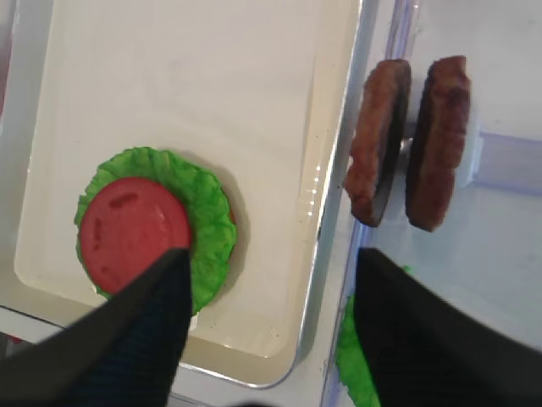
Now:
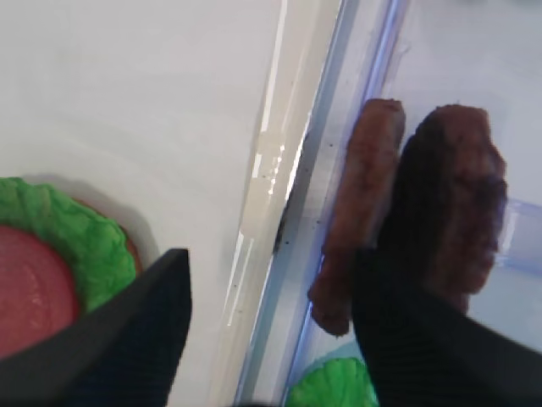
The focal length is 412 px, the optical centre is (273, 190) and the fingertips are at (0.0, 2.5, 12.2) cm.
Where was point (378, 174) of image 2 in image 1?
[381, 97]
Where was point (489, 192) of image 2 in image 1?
[456, 97]
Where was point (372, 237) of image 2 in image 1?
[380, 138]
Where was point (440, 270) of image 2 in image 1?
[430, 154]
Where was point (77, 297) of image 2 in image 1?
[189, 227]
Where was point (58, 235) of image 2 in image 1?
[175, 184]
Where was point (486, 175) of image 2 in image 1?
[454, 86]
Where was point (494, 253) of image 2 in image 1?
[464, 136]
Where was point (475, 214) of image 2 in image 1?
[448, 112]
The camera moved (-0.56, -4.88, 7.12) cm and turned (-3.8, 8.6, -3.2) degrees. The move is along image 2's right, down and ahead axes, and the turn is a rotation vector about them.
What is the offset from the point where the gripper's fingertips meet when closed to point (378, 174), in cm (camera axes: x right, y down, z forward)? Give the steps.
In image 1: (381, 97)
Lens distortion: small
Without the rotation = (381, 97) rotated by (3.8, -8.6, 3.2) degrees = (324, 75)
Parallax in y = 75 - 174 = -99 px
Pixels from centre = 75 - 190 = -115 px
Depth = (focal length · move down - pixels from centre · move ahead) / parallax = (412 · (-4.88) - (-115) · 7.12) / (-99) = (-2010.56 - (-818.8)) / (-99) = -1191.76 / (-99) = 12.0 cm
Right of the camera = (x - centre x) · depth / focal length = (378 - 273) · 12.0 / 412 = 3.1 cm
Down from the camera = (y - centre y) · depth / focal length = (174 - 190) · 12.0 / 412 = -0.5 cm
Offset = (right, down, depth) - fingertips = (3.1, -0.5, 12.0) - (0.0, 2.5, 12.2) = (3.1, -3.0, -0.2) cm
Is that point where the fingertips would close? no
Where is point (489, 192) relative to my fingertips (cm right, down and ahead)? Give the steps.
In image 1: (456, 97)
Lens distortion: small
Without the rotation = (456, 97) rotated by (3.8, -8.6, 3.2) degrees = (394, 82)
Parallax in y = 82 - 192 = -110 px
Pixels from centre = 82 - 190 = -108 px
Depth = (focal length · move down - pixels from centre · move ahead) / parallax = (412 · (-4.88) - (-108) · 7.12) / (-110) = (-2010.56 - (-768.96)) / (-110) = -1241.6 / (-110) = 11.3 cm
Right of the camera = (x - centre x) · depth / focal length = (489 - 273) · 11.3 / 412 = 5.9 cm
Down from the camera = (y - centre y) · depth / focal length = (192 - 190) · 11.3 / 412 = 0.1 cm
Offset = (right, down, depth) - fingertips = (5.9, 0.1, 11.3) - (0.0, 2.5, 12.2) = (5.9, -2.4, -0.9) cm
Is that point where the fingertips would close? no
